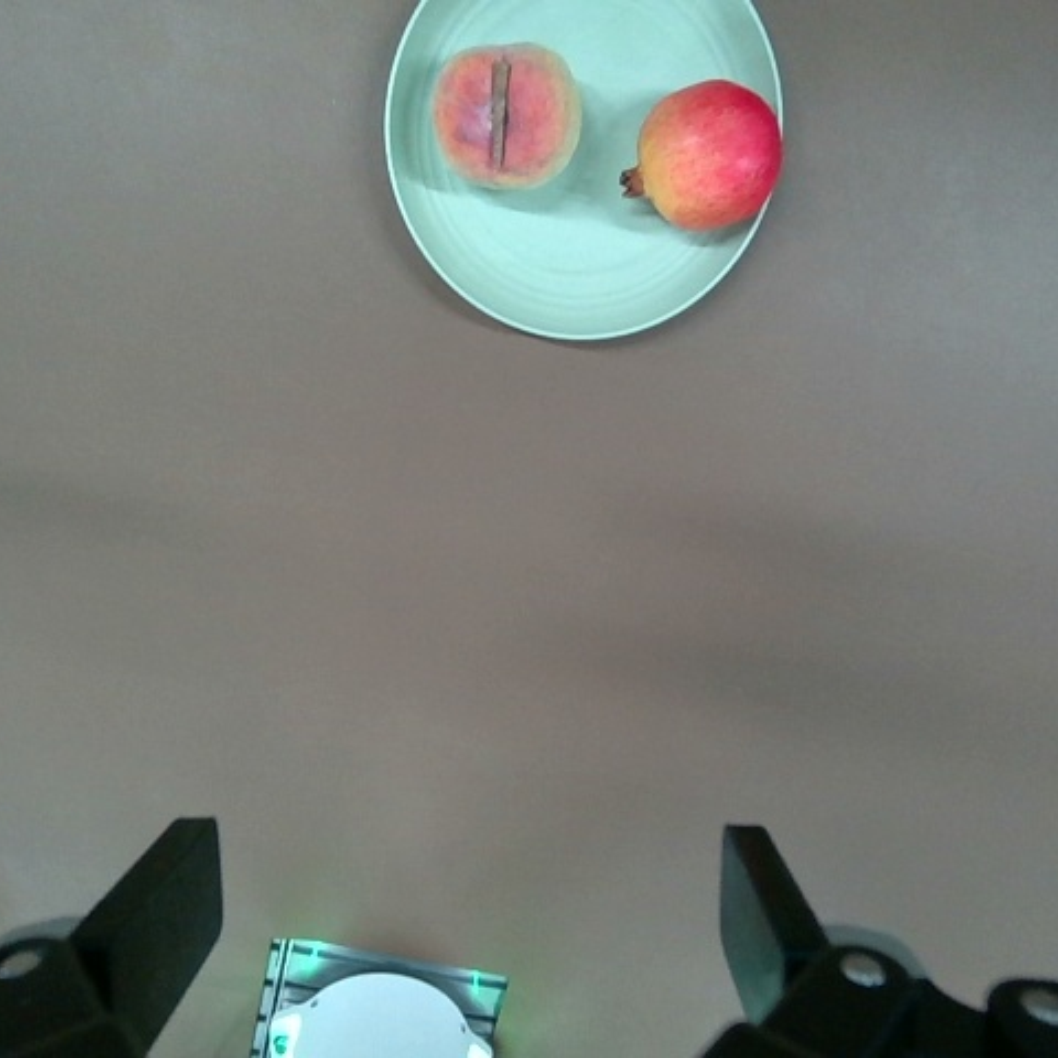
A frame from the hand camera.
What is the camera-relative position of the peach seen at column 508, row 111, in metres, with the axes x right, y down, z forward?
-0.014, -0.215, 0.433
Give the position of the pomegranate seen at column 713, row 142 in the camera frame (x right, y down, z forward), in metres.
0.092, -0.202, 0.439
